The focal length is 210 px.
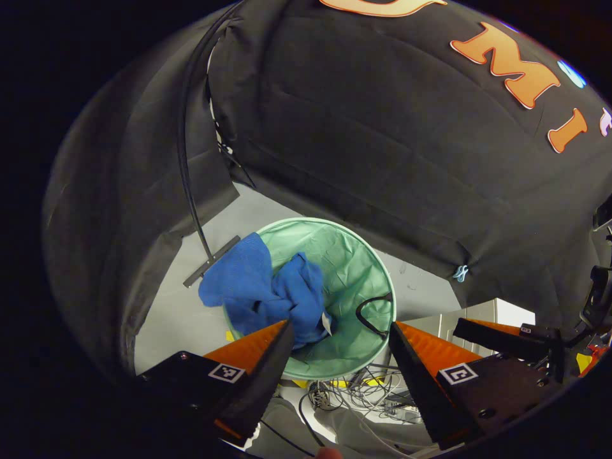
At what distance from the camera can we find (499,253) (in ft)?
2.06

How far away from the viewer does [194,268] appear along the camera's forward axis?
0.61 meters

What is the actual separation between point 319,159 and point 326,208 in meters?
0.27

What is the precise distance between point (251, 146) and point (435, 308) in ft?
4.29

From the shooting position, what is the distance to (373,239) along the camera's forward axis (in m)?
0.93

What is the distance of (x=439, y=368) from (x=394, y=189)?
700mm

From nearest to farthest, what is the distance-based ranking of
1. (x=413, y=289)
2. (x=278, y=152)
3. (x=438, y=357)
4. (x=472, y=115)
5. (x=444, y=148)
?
(x=438, y=357) → (x=472, y=115) → (x=444, y=148) → (x=278, y=152) → (x=413, y=289)

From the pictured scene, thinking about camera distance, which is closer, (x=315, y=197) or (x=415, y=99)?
(x=415, y=99)

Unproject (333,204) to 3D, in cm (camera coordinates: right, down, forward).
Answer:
(11.2, -12.0, 84.2)

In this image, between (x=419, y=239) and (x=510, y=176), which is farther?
(x=419, y=239)

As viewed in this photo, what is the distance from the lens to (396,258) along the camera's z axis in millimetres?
995

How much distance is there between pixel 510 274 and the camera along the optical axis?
2.143ft

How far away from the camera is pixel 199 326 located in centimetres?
49.4

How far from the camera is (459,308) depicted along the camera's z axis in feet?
3.21

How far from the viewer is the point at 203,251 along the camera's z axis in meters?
0.66

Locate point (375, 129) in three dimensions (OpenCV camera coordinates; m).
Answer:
(0.193, -0.342, 0.514)

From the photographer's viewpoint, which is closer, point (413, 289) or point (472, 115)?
point (472, 115)

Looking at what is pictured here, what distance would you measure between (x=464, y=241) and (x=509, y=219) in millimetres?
253

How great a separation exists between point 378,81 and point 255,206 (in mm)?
713

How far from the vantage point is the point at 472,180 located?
0.49m

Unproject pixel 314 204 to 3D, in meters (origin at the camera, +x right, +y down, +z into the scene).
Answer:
(0.035, -0.124, 0.876)

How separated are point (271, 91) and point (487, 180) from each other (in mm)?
790

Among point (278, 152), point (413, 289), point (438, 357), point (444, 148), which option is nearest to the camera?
point (438, 357)
